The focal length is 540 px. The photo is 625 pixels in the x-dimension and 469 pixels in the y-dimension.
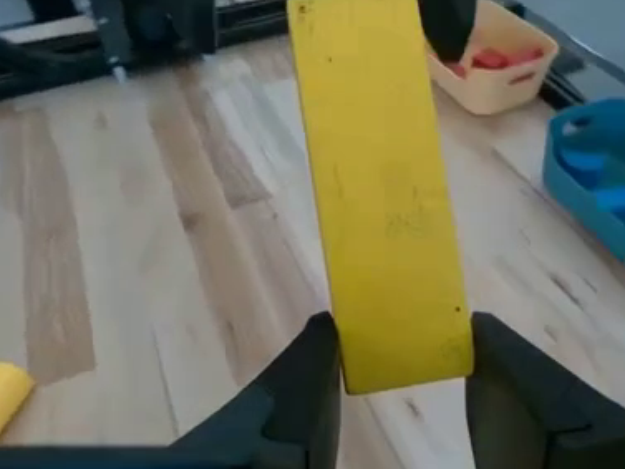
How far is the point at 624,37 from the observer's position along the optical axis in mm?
2481

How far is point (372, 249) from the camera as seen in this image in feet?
0.332

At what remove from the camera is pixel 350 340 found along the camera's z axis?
100 millimetres

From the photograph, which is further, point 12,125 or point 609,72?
point 609,72

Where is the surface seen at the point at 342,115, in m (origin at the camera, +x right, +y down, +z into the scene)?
(0.006, -0.023, 0.104)

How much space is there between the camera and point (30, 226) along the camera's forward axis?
0.494m

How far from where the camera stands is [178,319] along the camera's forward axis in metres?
0.412

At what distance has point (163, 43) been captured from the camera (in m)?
0.664

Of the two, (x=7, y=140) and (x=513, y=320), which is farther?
(x=7, y=140)

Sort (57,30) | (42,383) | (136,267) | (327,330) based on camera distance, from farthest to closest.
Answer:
(57,30), (136,267), (42,383), (327,330)

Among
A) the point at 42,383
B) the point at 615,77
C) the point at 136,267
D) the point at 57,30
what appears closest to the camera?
the point at 42,383

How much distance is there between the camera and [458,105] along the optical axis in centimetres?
58.5

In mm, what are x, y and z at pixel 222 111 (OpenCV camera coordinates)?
(-97, -135, 602)

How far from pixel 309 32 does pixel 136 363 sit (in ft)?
1.101

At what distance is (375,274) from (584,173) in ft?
1.395

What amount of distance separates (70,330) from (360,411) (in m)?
0.226

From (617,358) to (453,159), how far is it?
23.8 centimetres

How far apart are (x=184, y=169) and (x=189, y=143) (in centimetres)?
4.3

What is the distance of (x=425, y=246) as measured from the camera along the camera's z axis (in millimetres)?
101

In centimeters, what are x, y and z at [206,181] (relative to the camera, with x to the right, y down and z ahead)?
(-10.0, -5.0, 52.1)

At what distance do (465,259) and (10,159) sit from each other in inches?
18.13

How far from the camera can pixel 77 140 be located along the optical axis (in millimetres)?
580

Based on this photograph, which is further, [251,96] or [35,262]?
[251,96]
